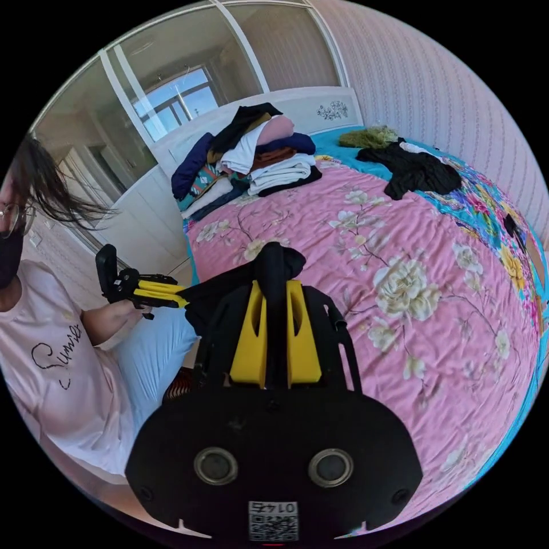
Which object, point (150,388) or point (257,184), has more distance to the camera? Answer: Point (257,184).
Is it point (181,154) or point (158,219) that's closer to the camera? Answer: Point (181,154).
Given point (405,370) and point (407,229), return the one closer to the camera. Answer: Point (405,370).
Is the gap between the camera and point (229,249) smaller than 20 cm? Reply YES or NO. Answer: NO.
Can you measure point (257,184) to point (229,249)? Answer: 35.4 cm.
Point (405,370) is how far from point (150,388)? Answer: 64.4 cm.
